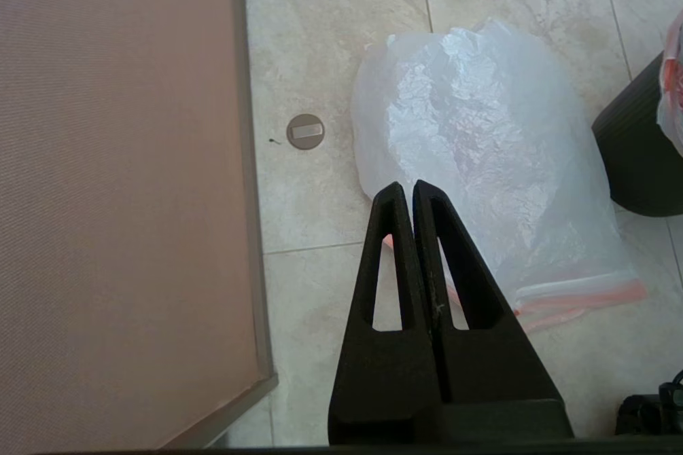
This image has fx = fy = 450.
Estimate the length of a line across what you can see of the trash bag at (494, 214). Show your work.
Real size ~ 42.0 cm
Edge pixels: (435, 34), (532, 327)
Size in pixels = sqrt((532 - 435)**2 + (327 - 34)**2) = 309 px
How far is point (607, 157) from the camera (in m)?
0.635
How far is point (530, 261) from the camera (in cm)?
56.0
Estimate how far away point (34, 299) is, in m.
0.250
